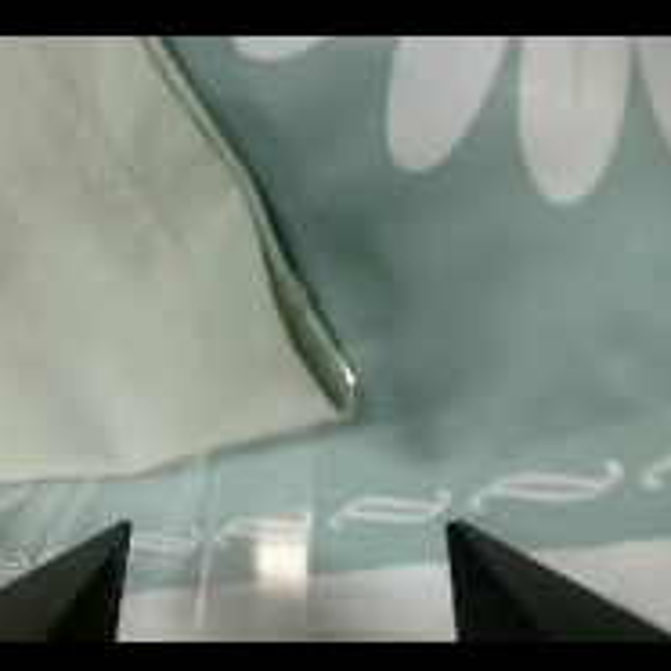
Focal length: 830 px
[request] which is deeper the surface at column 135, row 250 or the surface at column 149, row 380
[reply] The surface at column 149, row 380
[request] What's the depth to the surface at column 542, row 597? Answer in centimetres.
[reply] About 15.0 centimetres
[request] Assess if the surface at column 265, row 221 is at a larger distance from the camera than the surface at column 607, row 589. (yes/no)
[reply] No
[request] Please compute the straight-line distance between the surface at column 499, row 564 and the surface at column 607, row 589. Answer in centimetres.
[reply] About 7.1 centimetres
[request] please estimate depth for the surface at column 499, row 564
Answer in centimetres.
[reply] About 16.7 centimetres
